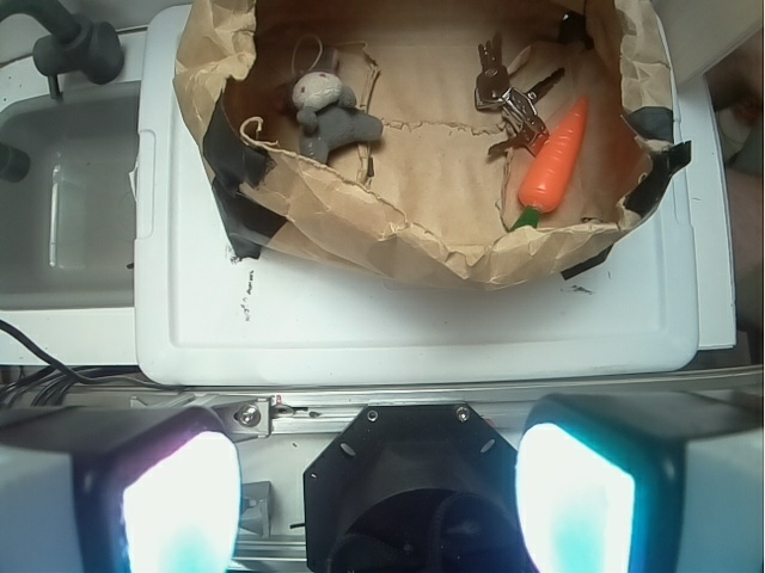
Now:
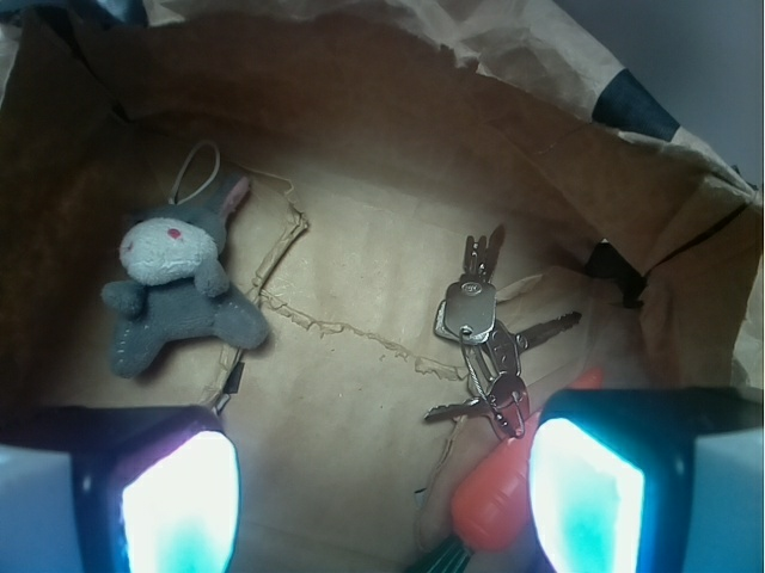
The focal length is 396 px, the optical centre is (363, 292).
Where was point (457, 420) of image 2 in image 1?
[507, 151]
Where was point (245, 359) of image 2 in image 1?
[372, 155]
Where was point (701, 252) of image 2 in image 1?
out of view
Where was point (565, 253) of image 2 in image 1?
[543, 36]
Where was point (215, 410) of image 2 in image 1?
[365, 187]
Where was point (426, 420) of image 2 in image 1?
[488, 160]
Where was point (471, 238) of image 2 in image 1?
[480, 45]
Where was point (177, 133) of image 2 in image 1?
[280, 41]
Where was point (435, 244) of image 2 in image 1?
[460, 56]
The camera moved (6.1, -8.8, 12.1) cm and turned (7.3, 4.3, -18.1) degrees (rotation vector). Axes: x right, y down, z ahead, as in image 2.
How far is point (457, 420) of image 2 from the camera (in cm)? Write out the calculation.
In image 1: (507, 151)
Lens distortion: small
With the camera's turn undone = (507, 151) rotated by (-7.3, -4.3, 18.1) degrees = (498, 251)
Shift in y = 251 − 420 = -169 px
Pixels from centre = 251 − 292 = -41 px
Depth = (focal length × move down − pixels from centre × move ahead) / shift = (396 × (-8.8) − (-41) × 12.1) / (-169) = (-3484.8 − (-496.1)) / (-169) = -2988.7 / (-169) = 17.7 cm
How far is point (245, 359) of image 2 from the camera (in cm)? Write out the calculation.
In image 1: (372, 155)
Lens distortion: small
With the camera's turn undone = (372, 155) rotated by (-7.3, -4.3, 18.1) degrees = (376, 213)
Shift in y = 213 − 359 = -146 px
Pixels from centre = 213 − 292 = -79 px
Depth = (focal length × move down − pixels from centre × move ahead) / shift = (396 × (-8.8) − (-79) × 12.1) / (-146) = (-3484.8 − (-955.9)) / (-146) = -2528.9 / (-146) = 17.3 cm
